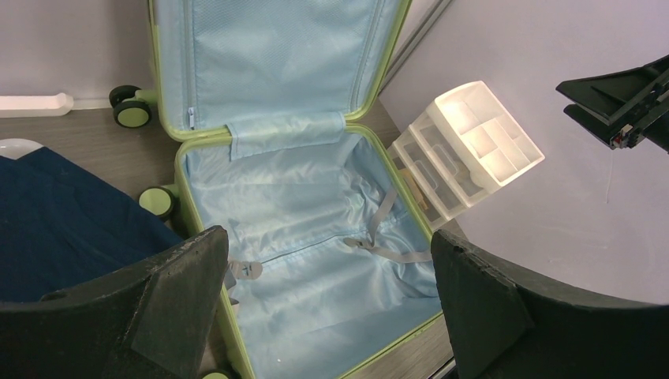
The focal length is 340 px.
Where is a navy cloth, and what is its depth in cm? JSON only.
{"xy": [77, 230], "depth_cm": 39.9}
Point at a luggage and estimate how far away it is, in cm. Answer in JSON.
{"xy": [270, 67], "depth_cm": 57.3}
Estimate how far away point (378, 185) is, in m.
0.754
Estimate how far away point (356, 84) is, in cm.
70.4
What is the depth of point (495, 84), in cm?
81.5
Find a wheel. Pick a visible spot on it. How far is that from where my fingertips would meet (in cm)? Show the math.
Where the fingertips would meet: at (328, 232), depth ~ 14.9 cm
Wheel: at (131, 110), depth ~ 54.8 cm
Ahead = object depth - fingertip depth = 54.8 - 14.9 = 39.9 cm
Right of the fingertips ~ -32.7 cm
Down from the fingertips ~ -14.9 cm
Distance = sqrt(ahead**2 + right**2 + down**2) = sqrt(39.9**2 + (-32.7)**2 + (-14.9)**2) = 53.7 cm
